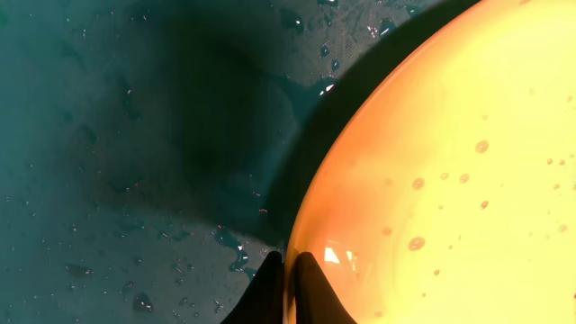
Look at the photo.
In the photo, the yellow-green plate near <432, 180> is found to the right of the gripper.
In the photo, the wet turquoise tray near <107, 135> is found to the left of the gripper.
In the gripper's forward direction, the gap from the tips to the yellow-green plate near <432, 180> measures 1.4 centimetres.
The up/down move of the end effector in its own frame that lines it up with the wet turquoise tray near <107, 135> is 4.0 centimetres up.
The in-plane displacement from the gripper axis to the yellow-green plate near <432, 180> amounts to 4.8 centimetres right and 2.5 centimetres up.
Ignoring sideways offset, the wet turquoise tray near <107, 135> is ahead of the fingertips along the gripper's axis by 1.3 centimetres.
